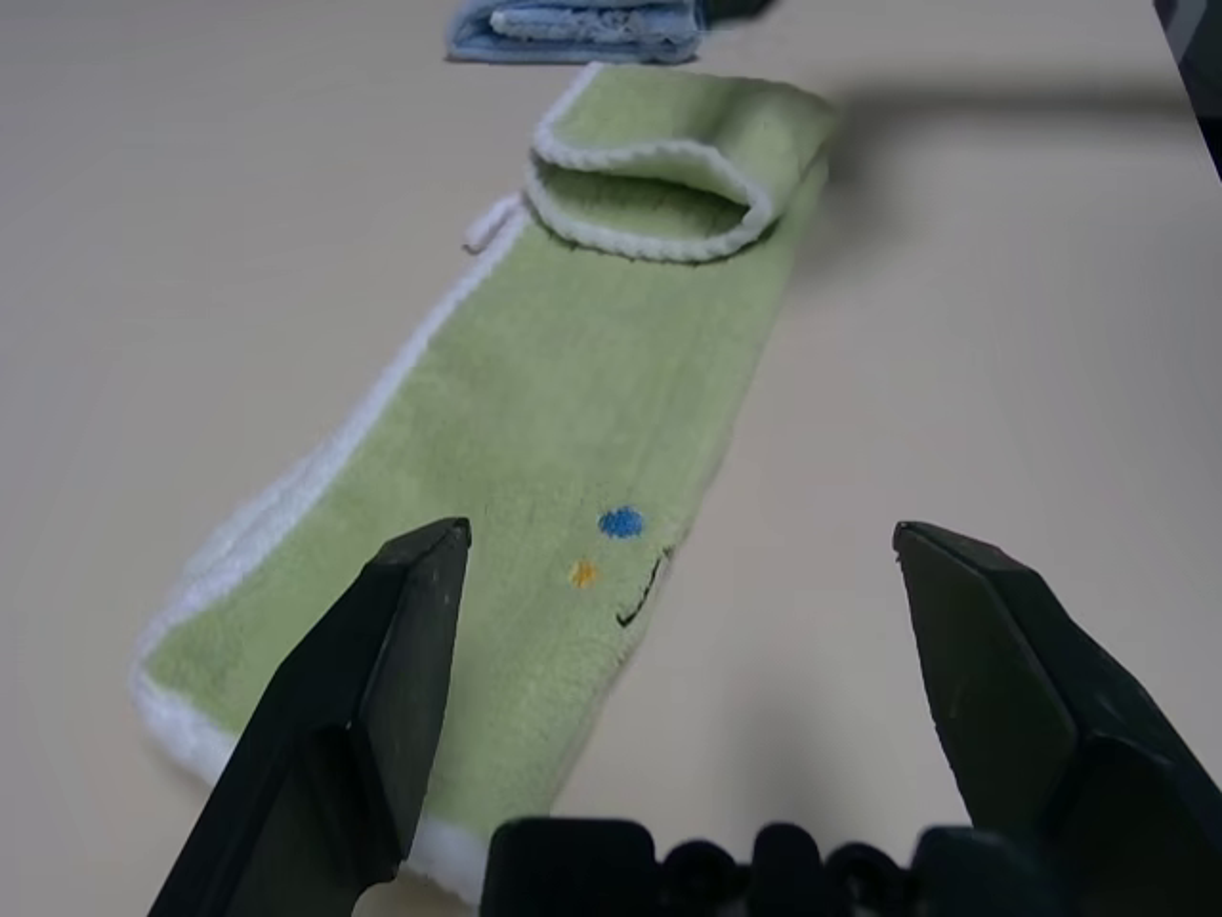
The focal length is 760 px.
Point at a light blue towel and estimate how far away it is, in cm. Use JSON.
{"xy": [489, 29], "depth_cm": 49.6}
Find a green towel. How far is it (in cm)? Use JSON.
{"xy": [558, 405], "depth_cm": 24.8}
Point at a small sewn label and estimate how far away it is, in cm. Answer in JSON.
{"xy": [621, 524], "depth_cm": 22.0}
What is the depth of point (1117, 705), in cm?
7.8
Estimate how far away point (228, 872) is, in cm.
6.0
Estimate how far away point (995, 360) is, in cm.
27.4
